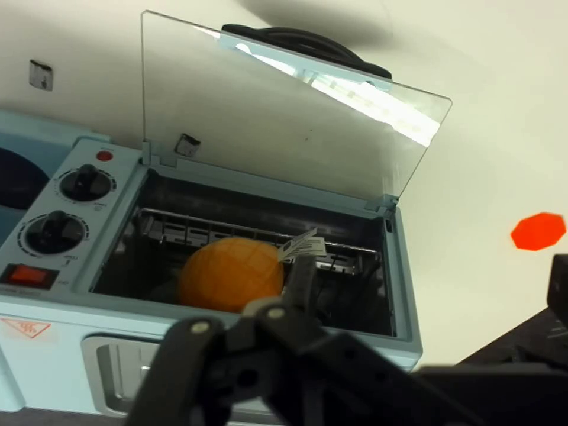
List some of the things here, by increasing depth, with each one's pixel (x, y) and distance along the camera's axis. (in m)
1. orange plush ball: [227, 274]; 0.357 m
2. red octagonal sticker: [541, 231]; 0.540 m

